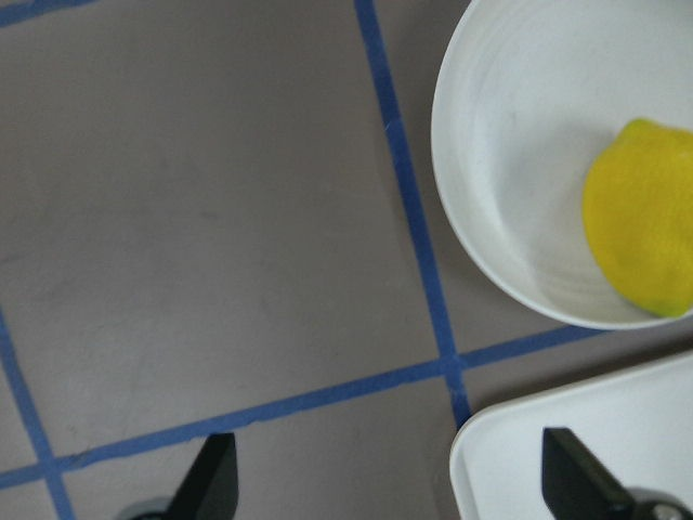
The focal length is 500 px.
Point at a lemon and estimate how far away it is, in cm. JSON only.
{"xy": [639, 184], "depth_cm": 22.9}
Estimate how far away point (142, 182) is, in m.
0.268
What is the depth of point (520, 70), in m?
0.261
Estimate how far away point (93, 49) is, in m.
0.258
